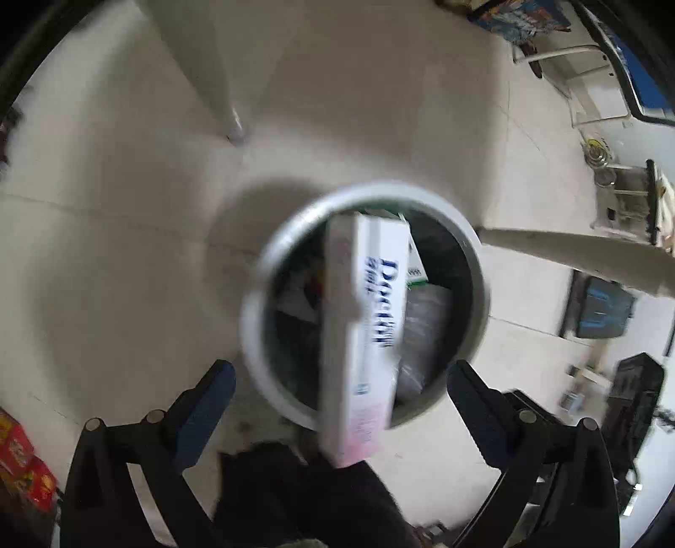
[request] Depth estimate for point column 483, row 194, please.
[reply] 580 mm
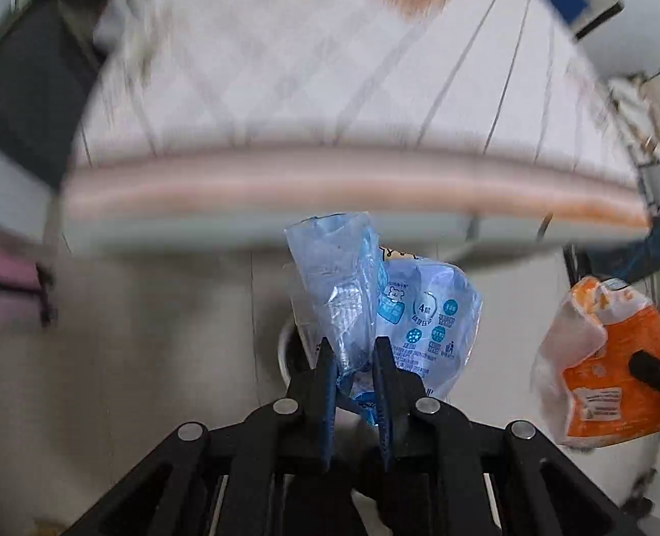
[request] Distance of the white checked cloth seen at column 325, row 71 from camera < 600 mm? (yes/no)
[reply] yes
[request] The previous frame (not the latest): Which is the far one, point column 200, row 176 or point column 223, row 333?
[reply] point column 223, row 333
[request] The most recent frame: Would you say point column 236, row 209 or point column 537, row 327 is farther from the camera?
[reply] point column 537, row 327
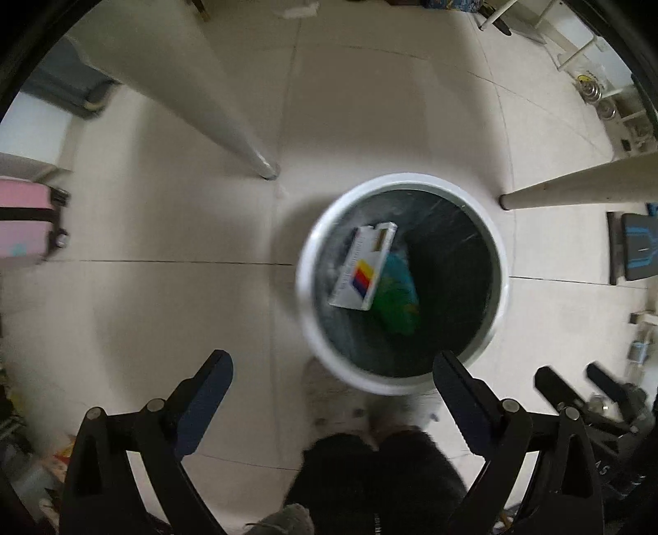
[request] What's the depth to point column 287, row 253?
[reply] 540 mm
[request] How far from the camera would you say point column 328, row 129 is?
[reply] 506 mm
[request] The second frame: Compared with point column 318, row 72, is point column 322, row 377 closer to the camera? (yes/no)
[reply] yes
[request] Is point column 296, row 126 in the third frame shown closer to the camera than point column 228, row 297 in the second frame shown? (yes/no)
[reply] yes
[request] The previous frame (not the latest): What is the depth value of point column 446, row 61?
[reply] 275 mm
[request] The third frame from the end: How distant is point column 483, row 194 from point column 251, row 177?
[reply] 566 mm
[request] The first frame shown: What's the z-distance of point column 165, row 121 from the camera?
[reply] 353 mm
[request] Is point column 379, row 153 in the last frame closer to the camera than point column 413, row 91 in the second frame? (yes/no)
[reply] no
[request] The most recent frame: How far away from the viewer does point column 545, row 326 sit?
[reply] 577 mm
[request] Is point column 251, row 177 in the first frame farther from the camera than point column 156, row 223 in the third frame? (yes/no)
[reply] no
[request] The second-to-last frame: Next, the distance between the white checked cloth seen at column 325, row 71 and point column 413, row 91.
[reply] 87 mm
